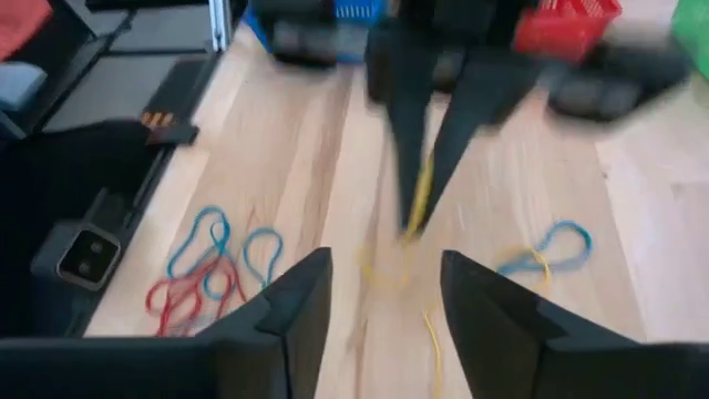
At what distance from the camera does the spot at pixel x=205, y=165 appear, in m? 0.372
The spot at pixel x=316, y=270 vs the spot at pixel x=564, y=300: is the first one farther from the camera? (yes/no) no
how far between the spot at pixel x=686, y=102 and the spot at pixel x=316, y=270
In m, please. 0.414
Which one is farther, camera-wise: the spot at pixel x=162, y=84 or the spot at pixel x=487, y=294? spot at pixel x=162, y=84
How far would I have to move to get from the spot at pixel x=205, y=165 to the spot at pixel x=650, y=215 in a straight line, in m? 0.401
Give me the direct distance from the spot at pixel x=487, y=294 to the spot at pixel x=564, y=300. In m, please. 0.222
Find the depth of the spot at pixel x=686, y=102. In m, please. 0.331
